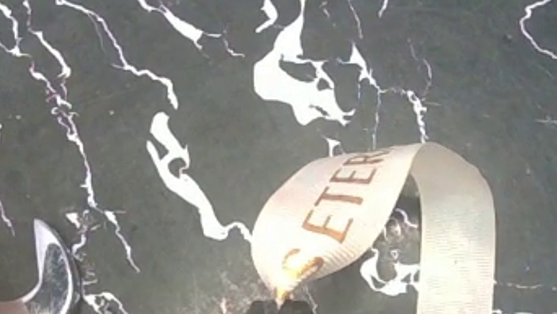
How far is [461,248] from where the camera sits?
243 millimetres

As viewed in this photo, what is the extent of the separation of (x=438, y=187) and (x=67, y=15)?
6.06 inches

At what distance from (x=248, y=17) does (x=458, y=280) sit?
4.85 inches

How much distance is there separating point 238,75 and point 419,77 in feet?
0.216

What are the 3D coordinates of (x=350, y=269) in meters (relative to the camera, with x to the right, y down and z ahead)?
(0.025, 0.040, 0.245)

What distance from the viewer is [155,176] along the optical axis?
0.259m

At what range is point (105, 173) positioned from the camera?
26.1 cm

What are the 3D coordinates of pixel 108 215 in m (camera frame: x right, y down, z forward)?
(-0.062, 0.022, 0.257)

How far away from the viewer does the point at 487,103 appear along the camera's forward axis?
25.5 cm

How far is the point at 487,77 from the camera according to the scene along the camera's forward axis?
257 mm

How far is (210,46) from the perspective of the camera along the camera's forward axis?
0.881ft

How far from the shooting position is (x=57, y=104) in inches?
10.58

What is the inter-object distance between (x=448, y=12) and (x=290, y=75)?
62mm

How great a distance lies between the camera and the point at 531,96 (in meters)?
0.254

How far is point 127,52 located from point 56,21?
0.031 meters

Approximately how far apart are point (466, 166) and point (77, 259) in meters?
0.144

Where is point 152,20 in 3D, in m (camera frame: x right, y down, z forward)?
(-0.047, -0.051, 0.273)

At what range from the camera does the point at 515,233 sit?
0.243 metres
